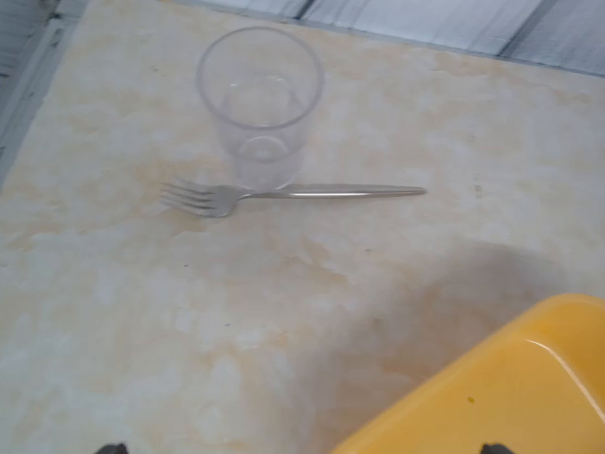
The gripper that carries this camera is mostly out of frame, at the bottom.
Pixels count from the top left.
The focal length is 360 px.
[request] How far must the fingertips go to be at the fork at pixel (288, 195)?
1. 13.7 centimeters
2. 23.9 centimeters
[reply] 2. 23.9 centimeters
